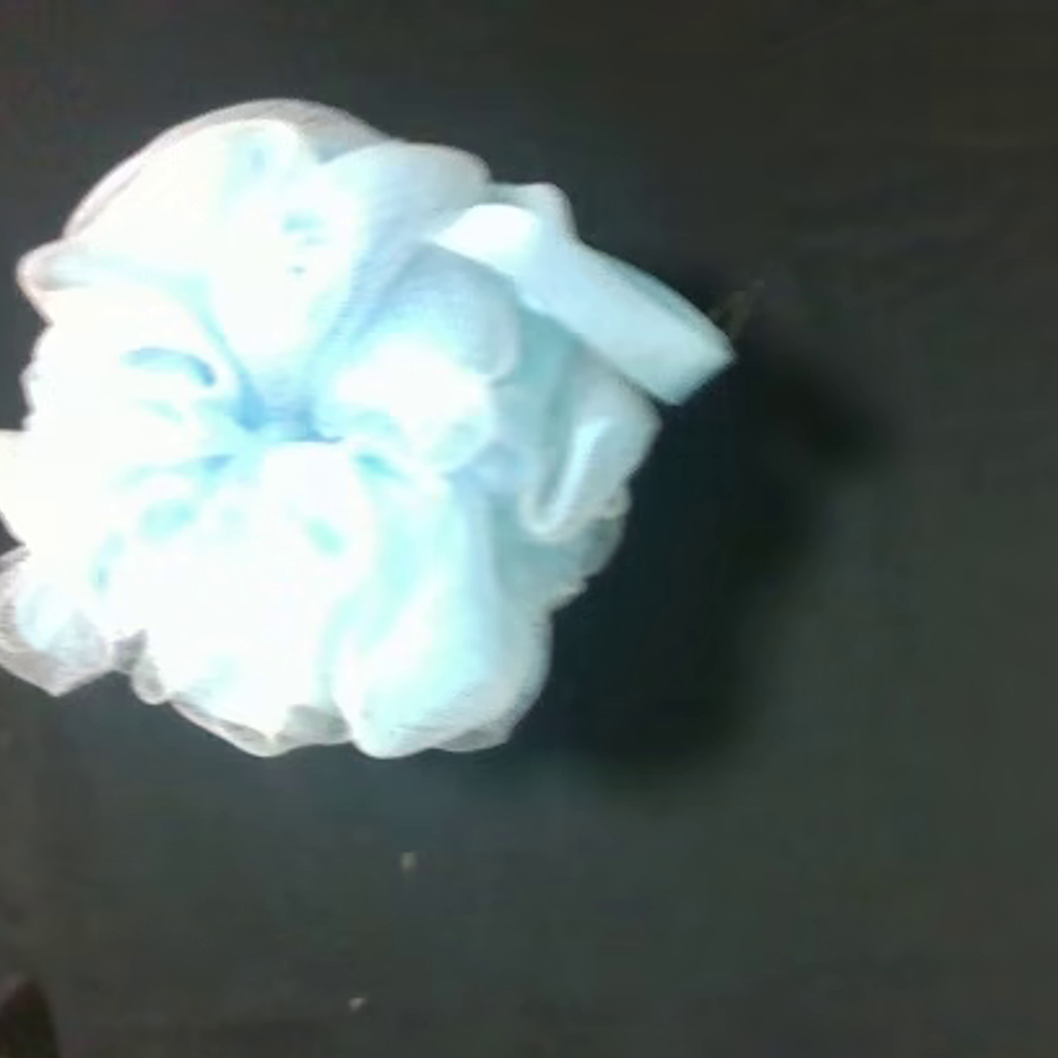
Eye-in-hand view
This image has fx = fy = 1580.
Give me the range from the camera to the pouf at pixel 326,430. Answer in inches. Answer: 13 in
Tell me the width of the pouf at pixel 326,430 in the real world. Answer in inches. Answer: 5 in
